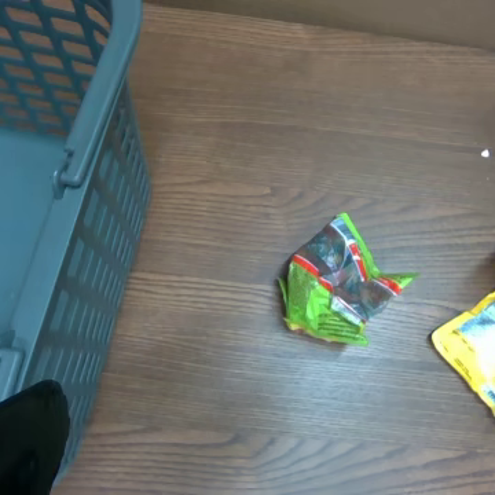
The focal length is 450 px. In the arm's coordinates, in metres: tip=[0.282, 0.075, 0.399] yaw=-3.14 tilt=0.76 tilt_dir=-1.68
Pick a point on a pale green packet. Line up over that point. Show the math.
Pale green packet: at (338, 290)
Going straight down, the gripper lands at: (255, 391)
Error right in the image ≈ 0.084 m
Error up in the image ≈ 0.105 m
Image right, in the arm's axes = (cos(yaw), sin(yaw)) = (cos(-3.14), sin(-3.14)) = (-1.000, -0.002)
Image up, in the arm's axes = (-sin(yaw), cos(yaw)) = (0.002, -1.000)
Move = error right × image right + error up × image up = 0.084 × (-1.000, -0.002) + 0.105 × (0.002, -1.000) = (-0.084, -0.105) m
Goal = tip + move = (0.282, 0.075) + (-0.084, -0.105) = (0.198, -0.030) m
Distance to move = √((-0.084)² + (-0.105)²) = 0.134 m
Lined up to begin with (within 0.02 m)? 0.134 ≥ 0.02, so no
